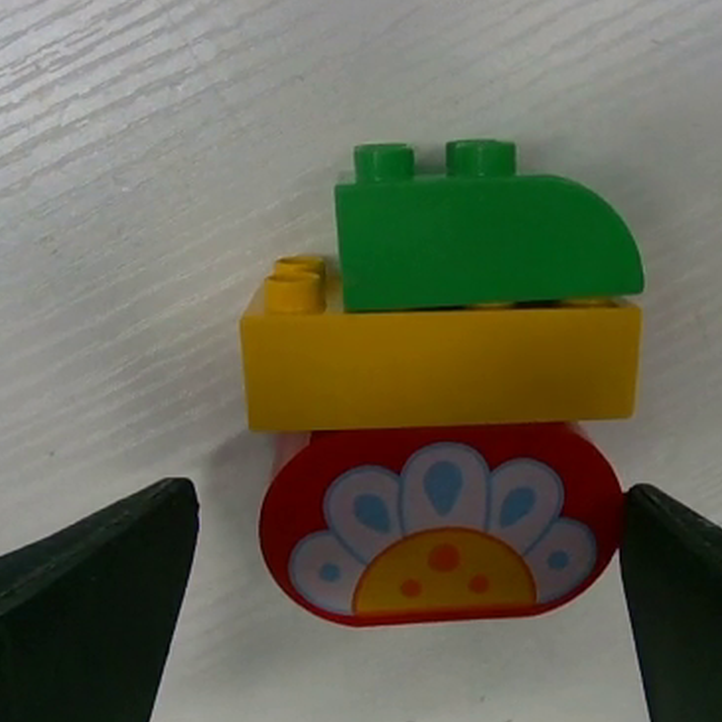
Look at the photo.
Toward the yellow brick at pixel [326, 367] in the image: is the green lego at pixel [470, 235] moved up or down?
Down
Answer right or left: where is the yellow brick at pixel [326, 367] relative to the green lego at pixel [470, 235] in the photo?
Left
